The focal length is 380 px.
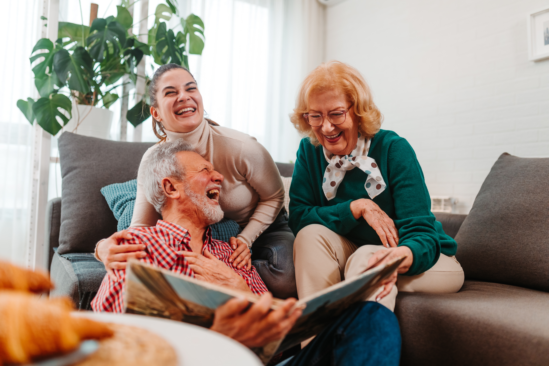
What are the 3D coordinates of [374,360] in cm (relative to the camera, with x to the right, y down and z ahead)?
(18, 32, 68)

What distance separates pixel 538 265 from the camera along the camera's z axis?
1.30 meters

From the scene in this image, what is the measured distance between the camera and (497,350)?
0.92 metres

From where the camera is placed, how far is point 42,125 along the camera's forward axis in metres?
2.10

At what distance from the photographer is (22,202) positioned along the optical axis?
7.80 feet

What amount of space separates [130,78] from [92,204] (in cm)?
110

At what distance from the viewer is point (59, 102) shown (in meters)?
2.09

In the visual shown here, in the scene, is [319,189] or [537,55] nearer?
[319,189]

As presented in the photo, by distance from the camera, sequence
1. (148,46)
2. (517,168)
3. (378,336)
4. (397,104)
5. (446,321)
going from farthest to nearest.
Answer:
(397,104), (148,46), (517,168), (446,321), (378,336)

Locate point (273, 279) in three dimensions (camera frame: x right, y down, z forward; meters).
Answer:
(0.00, 0.34, 1.33)

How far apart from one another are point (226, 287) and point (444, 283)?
702mm

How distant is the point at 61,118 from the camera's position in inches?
84.6

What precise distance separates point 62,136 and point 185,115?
2.80 feet

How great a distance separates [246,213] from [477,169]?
1.98 meters

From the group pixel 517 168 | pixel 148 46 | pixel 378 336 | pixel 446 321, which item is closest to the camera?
pixel 378 336

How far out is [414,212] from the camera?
3.90ft

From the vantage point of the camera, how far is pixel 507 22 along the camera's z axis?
104 inches

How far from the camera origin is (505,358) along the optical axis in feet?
2.95

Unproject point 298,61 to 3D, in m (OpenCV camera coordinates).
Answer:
(0.25, -1.26, 3.89)

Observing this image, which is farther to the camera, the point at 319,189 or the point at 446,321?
the point at 319,189

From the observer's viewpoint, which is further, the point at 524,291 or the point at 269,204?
the point at 269,204

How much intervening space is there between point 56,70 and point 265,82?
200 cm

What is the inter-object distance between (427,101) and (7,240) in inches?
126
